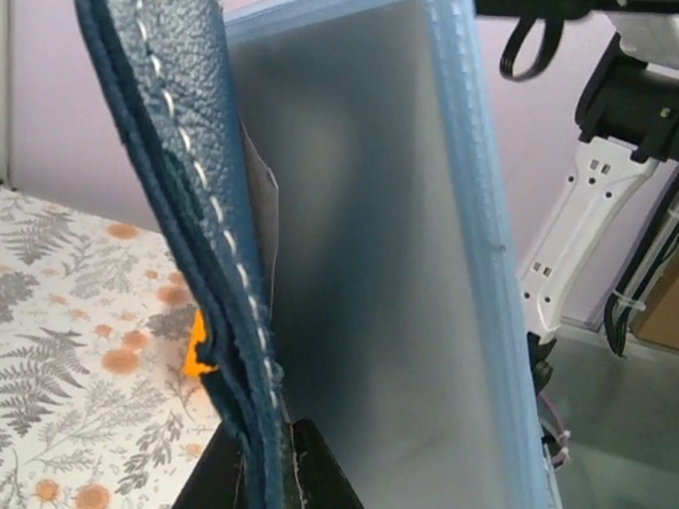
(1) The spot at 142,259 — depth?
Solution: The camera is 79.8 cm from the spot at 142,259.
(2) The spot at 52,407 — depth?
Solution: The camera is 53.3 cm from the spot at 52,407.
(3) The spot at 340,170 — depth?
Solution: The camera is 8.9 cm from the spot at 340,170.
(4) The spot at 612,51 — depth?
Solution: The camera is 52.7 cm from the spot at 612,51.
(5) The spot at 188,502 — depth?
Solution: The camera is 6.4 cm from the spot at 188,502.
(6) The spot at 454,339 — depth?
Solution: The camera is 9.2 cm from the spot at 454,339.
